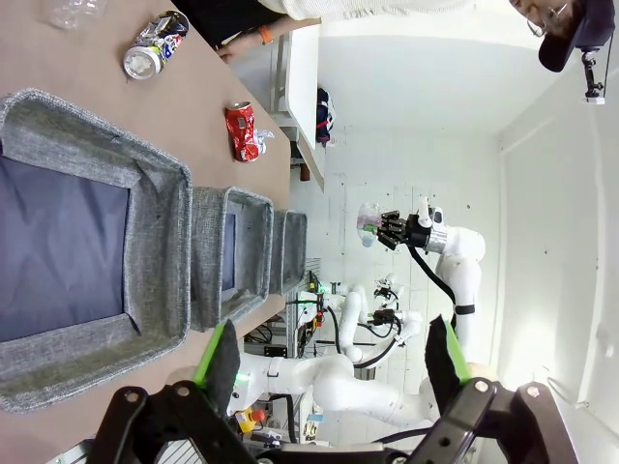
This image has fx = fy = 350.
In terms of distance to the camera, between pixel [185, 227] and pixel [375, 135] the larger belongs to pixel [375, 135].
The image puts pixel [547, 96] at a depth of 2.12 m.
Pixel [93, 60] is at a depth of 0.30 m.
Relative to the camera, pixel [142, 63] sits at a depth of 0.35 m.
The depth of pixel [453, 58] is 2.05 m.
